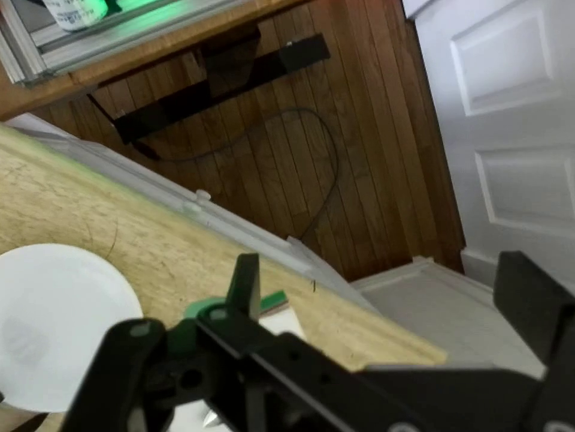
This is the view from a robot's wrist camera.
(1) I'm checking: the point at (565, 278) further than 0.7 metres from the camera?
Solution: yes
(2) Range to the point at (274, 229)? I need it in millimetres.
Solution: 1376 millimetres
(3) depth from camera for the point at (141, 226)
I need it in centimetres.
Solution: 44.6 centimetres
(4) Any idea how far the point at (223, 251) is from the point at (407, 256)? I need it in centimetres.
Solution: 109.2 centimetres
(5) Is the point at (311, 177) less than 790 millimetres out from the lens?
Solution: no
